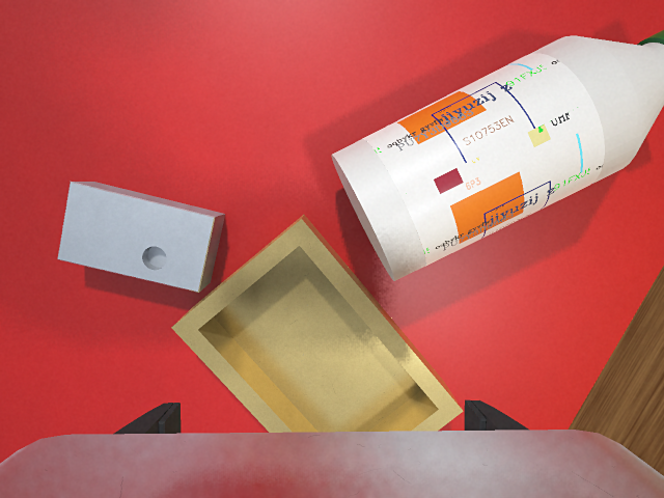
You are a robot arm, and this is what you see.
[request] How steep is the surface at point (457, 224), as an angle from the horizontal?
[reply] 30°
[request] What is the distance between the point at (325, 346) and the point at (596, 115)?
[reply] 0.159 metres
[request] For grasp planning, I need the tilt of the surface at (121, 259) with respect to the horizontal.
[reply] 0°
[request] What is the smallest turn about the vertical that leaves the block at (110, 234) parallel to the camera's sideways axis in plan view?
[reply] 14°
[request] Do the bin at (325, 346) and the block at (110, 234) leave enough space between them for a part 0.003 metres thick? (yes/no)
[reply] yes
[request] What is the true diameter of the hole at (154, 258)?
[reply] 0.011 metres
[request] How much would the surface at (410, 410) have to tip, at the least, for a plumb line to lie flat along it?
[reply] 0°
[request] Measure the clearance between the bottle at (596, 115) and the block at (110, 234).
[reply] 0.062 metres
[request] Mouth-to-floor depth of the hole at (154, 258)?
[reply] 0.006 metres
